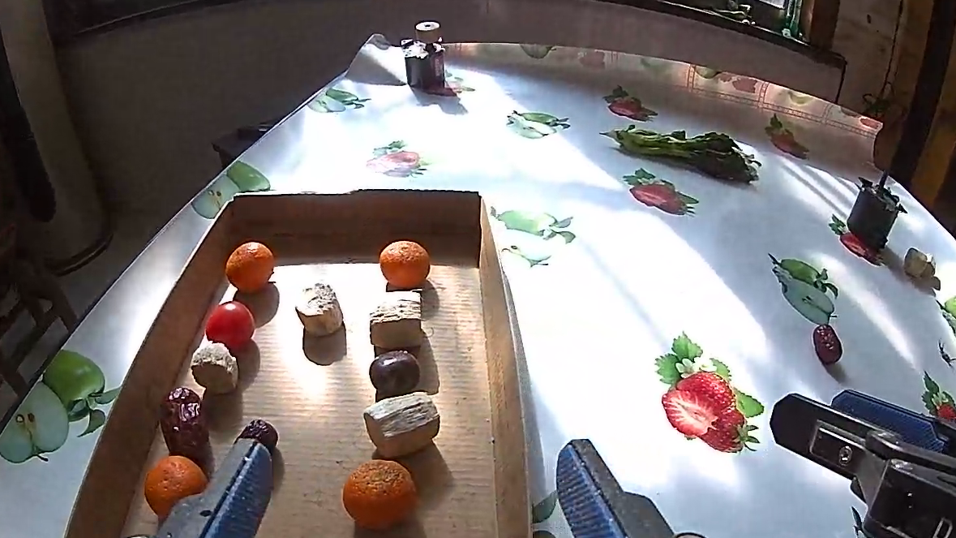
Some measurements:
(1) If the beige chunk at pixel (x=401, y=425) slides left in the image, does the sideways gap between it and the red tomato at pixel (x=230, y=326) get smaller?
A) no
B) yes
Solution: B
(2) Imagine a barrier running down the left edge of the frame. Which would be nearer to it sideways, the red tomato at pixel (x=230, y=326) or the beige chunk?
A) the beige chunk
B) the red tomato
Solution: B
